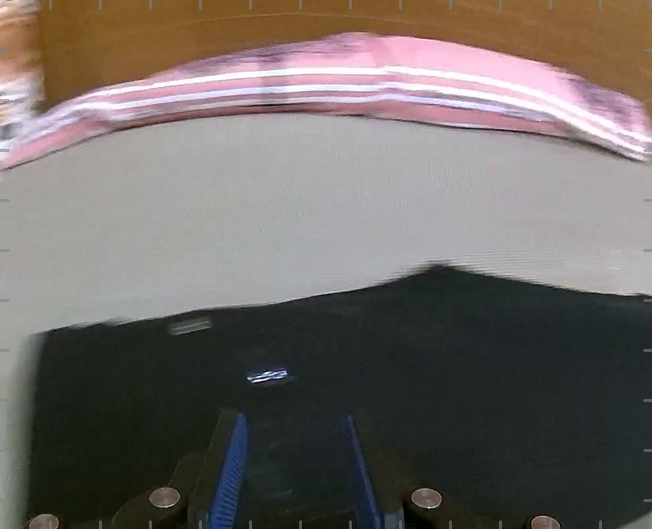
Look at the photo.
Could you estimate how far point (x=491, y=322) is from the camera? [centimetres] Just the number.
29.8
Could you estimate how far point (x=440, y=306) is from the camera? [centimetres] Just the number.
30.2
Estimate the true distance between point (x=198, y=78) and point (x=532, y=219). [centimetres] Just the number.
43.3
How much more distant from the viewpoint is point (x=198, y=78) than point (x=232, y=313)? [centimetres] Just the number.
17.1
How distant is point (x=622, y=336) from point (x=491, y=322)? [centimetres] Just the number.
14.9
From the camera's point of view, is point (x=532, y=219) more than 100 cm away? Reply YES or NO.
NO
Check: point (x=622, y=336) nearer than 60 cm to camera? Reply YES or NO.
YES
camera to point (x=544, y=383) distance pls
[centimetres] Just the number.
26.6
